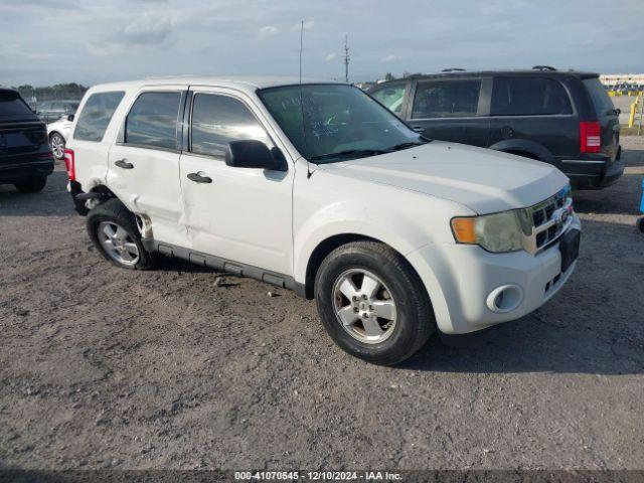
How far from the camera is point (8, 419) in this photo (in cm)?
312

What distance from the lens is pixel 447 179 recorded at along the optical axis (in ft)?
11.1

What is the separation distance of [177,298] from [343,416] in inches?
88.5

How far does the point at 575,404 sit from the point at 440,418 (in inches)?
31.4

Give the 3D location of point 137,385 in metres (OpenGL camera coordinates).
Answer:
(-1.17, -0.91, -3.43)

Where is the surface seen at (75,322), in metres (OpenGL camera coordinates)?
(-1.97, -0.65, -4.36)

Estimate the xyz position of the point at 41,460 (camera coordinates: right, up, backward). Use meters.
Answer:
(-1.43, -1.12, -2.78)

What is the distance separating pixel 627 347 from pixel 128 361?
3419 mm

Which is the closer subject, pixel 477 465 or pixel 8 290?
pixel 477 465

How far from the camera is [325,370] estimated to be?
3.56 meters

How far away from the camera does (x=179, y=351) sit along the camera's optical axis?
151 inches

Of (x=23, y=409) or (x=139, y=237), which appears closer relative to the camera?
(x=23, y=409)

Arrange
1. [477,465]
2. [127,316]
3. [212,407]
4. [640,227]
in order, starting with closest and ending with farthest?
[477,465] → [212,407] → [127,316] → [640,227]

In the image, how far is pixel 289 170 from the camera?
3.70 m

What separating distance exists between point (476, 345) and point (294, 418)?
1.50 meters

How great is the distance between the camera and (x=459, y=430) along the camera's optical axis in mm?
2939

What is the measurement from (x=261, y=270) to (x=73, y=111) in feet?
46.5

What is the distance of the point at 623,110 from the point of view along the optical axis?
2577 centimetres

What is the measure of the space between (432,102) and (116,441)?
649 centimetres

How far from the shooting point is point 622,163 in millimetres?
7516

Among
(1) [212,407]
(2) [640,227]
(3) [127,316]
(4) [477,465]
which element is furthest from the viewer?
(2) [640,227]

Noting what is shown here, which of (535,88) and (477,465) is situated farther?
(535,88)

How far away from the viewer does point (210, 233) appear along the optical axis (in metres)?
4.30
